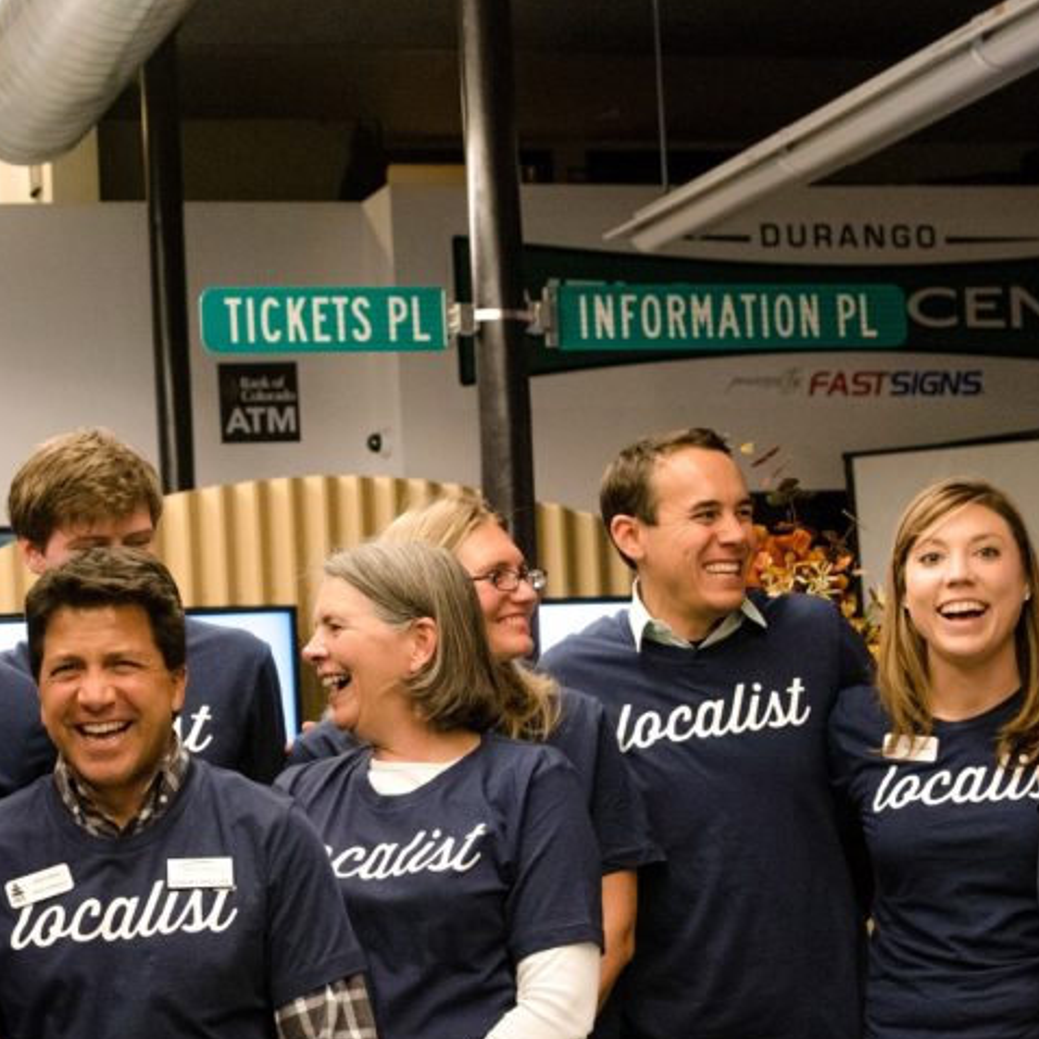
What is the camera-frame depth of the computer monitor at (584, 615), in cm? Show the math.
Edge pixels: (539, 645), (625, 597)
Physical span across the view ~ 25.8 cm
Span in the image = sqrt((625 - 539)**2 + (645 - 597)**2) = 98 px
Focal length ~ 2390 px
Distance from the camera = focal length * physical span / span in the image = 2390 * 25.8 / 98 = 629.2 cm
